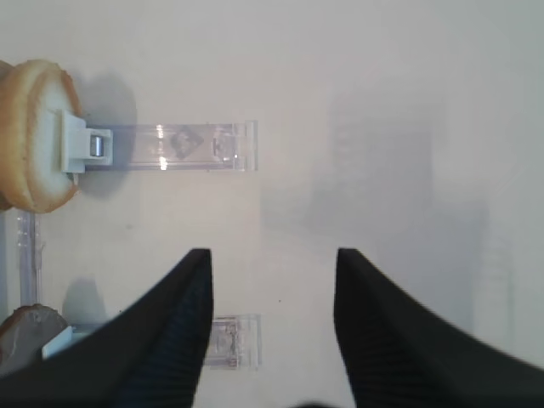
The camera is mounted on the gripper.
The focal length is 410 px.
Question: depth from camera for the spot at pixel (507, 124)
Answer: 31.5 centimetres

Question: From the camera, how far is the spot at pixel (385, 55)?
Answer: 31.2 centimetres

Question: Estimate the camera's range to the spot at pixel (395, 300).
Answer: 8.8 centimetres

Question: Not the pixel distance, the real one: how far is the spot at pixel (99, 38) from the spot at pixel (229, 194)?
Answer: 15.0 centimetres

